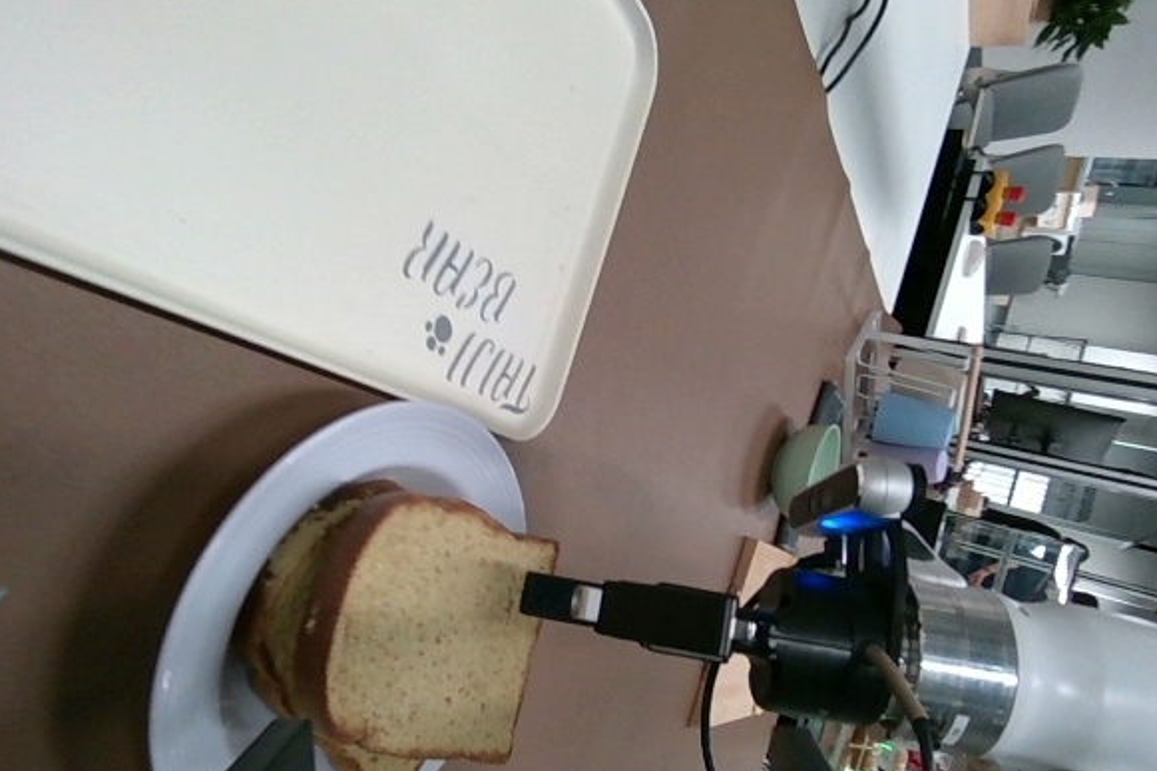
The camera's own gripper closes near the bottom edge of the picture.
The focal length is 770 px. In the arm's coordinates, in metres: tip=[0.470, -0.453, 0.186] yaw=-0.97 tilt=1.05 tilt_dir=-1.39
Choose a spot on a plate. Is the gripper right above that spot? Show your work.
Plate: at (433, 449)
Spot straight below the gripper: (73, 532)
Offset right in the image ≈ 0.143 m
Offset up in the image ≈ -0.018 m (as if seen from straight overhead; perspective puts the point's pixel above the landing spot)
Image right, in the arm's axes = (cos(yaw), sin(yaw)) = (cos(-0.97), sin(-0.97)) = (0.565, -0.825)
Image up, in the arm's axes = (-sin(yaw), cos(yaw)) = (0.825, 0.565)
Move = offset right × image right + offset up × image up = 0.143 × (0.565, -0.825) + (-0.018) × (0.825, 0.565) = (0.066, -0.128) m
Goal = tip + move = (0.470, -0.453) + (0.066, -0.128) = (0.536, -0.581) m
Length of the move = √(0.066² + (-0.128)²) = 0.144 m
Lined up (within 0.02 m)? 0.144 ≥ 0.02, so no
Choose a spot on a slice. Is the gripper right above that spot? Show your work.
Slice: at (415, 642)
Spot straight below the gripper: (73, 532)
Offset right in the image ≈ 0.082 m
Offset up in the image ≈ -0.073 m
Image right, in the arm's axes = (cos(yaw), sin(yaw)) = (cos(-0.97), sin(-0.97)) = (0.565, -0.825)
Image up, in the arm's axes = (-sin(yaw), cos(yaw)) = (0.825, 0.565)
Move = offset right × image right + offset up × image up = 0.082 × (0.565, -0.825) + (-0.073) × (0.825, 0.565) = (-0.014, -0.109) m
Goal = tip + move = (0.470, -0.453) + (-0.014, -0.109) = (0.456, -0.562) m
Length of the move = √((-0.014)² + (-0.109)²) = 0.110 m
Lined up (within 0.02 m)? 0.110 ≥ 0.02, so no
